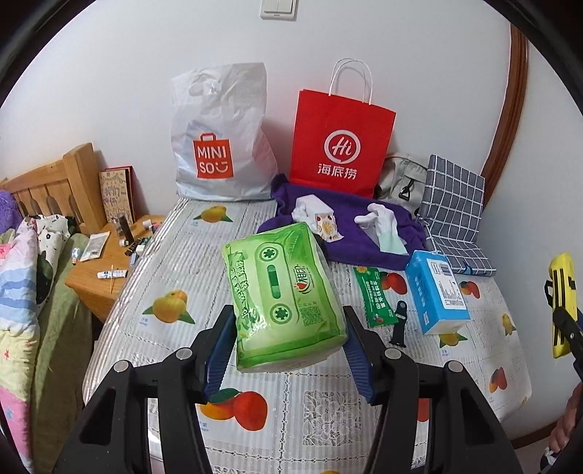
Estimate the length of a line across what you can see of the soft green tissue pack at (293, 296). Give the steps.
True size ≈ 5.1 cm
Opposite edges: (234, 312), (335, 285)
Size in the image = √((335 − 234)² + (312 − 285)²) = 105 px
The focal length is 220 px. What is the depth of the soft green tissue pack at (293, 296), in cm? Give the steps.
Distance = focal length × true size ÷ size in the image = 220 × 5.1 ÷ 105 = 10.7 cm
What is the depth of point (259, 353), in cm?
9.3
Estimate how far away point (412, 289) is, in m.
0.386
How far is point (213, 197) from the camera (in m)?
0.508
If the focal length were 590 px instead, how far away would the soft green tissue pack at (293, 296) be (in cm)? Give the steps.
Distance = focal length × true size ÷ size in the image = 590 × 5.1 ÷ 105 = 28.7 cm
